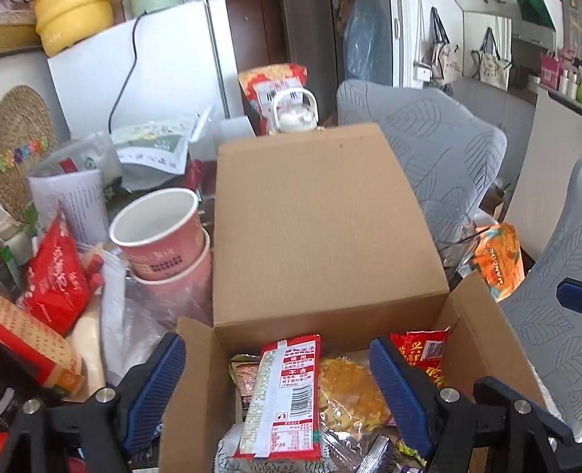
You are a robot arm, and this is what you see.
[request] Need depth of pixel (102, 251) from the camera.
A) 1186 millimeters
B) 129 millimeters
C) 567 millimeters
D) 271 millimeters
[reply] D)
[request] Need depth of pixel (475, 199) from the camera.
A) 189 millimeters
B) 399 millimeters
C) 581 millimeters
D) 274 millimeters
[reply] B)
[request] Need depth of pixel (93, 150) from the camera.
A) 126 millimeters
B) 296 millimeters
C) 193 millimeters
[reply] B)
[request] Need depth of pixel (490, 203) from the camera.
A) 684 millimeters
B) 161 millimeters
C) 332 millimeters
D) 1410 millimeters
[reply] D)
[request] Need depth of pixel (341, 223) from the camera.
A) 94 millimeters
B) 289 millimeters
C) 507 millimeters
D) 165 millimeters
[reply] B)
